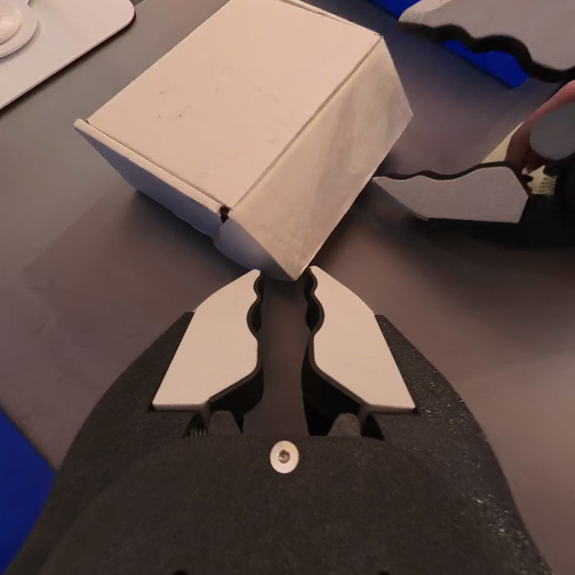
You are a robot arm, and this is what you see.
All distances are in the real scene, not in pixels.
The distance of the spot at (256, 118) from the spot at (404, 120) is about 4 inches.
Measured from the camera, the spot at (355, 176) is 6 inches away.
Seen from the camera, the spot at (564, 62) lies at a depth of 4 inches.
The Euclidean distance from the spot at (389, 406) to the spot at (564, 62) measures 6 inches.
